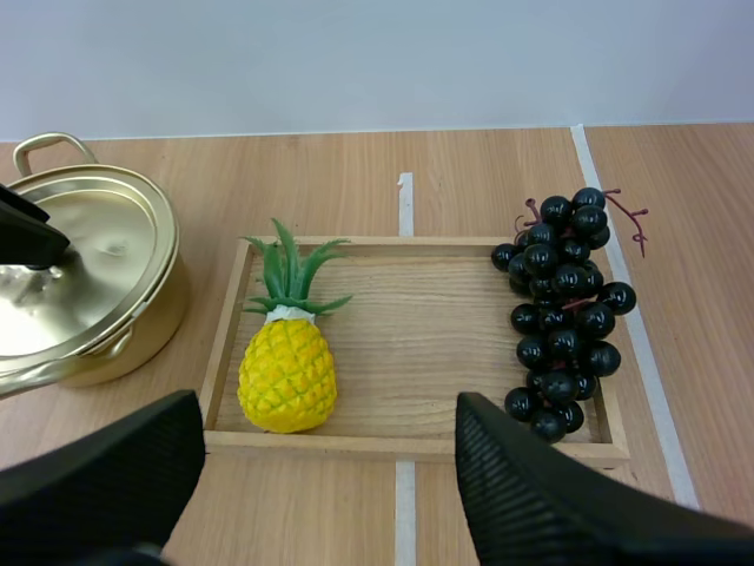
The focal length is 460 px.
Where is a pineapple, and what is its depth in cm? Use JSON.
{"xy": [286, 374], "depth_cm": 25.1}
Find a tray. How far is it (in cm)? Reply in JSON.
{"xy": [422, 335], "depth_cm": 32.2}
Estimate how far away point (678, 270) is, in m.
0.34
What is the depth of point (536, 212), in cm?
32.1
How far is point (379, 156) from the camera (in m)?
0.43
